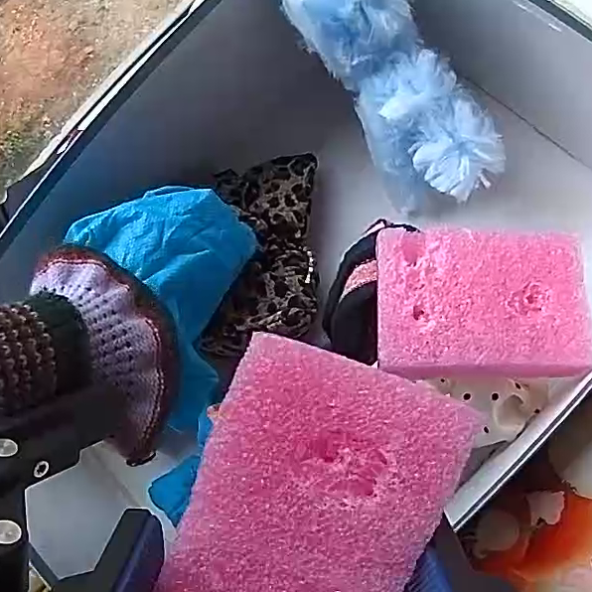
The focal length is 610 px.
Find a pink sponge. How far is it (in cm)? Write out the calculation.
Position in the image: (329, 468)
Edges: (194, 488), (410, 573)
Size in the image = √((410 − 194)² + (573 − 488)²) = 232 px
Real size ≈ 4.2 cm
Distance from the camera = focal length × real size / size in the image = 610 × 4.2 / 232 = 11.0 cm
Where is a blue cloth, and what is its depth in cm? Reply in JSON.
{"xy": [186, 243], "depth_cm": 22.2}
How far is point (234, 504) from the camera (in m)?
0.109
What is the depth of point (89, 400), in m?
0.165
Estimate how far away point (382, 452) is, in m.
0.105
